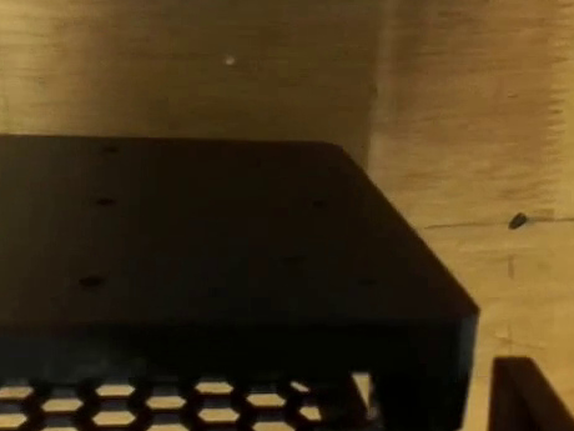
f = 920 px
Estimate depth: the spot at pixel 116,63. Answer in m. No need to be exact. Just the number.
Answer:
0.27
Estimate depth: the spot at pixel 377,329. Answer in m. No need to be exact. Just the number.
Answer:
0.15
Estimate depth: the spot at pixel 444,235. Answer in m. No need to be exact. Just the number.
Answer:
0.30
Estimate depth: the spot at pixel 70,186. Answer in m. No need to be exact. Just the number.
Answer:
0.22
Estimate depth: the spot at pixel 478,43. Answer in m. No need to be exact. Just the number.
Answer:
0.28
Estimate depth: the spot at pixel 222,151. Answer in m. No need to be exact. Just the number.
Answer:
0.27
